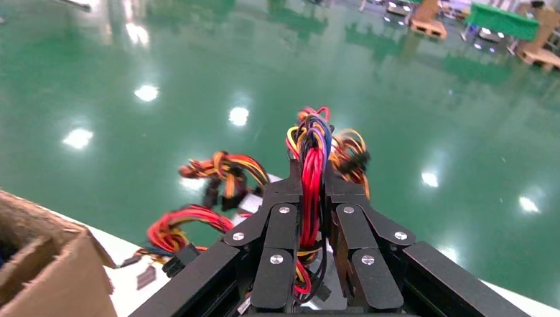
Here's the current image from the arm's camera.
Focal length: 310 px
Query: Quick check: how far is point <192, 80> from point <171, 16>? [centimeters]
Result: About 129.0 centimeters.
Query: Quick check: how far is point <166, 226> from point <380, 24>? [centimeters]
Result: About 473.8 centimeters.
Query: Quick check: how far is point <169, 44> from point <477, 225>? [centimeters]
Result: About 278.7 centimeters.
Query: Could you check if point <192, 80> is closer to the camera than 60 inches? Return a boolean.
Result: False
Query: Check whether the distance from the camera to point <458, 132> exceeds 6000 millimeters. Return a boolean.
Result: False
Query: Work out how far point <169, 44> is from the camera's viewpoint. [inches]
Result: About 112.1 inches.
